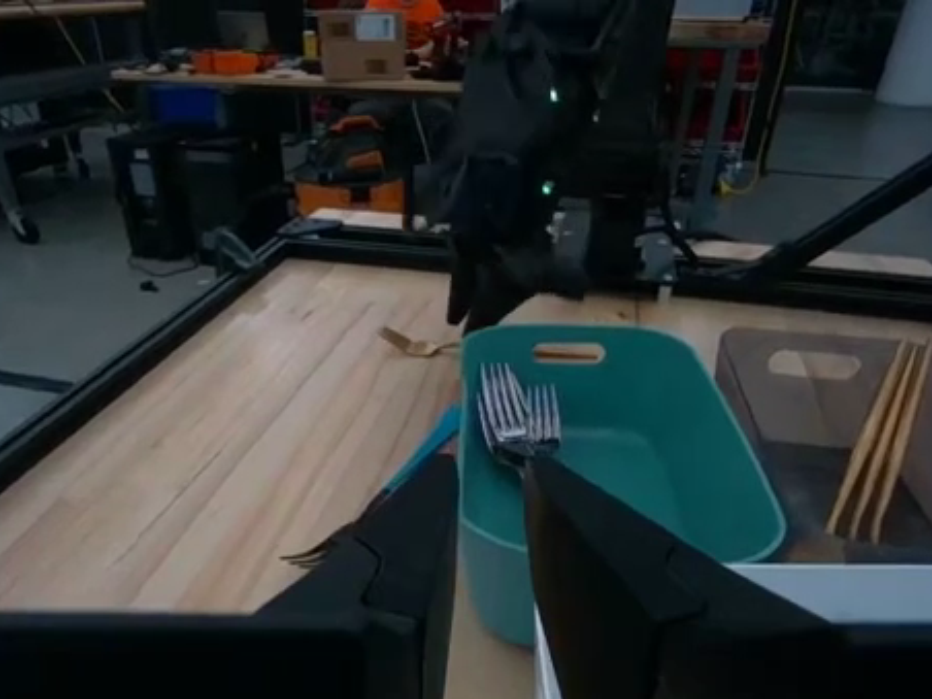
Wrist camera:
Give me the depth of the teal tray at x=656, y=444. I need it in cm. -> 45 cm
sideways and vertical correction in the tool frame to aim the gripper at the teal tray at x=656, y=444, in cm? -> 14 cm to the right, then 14 cm down
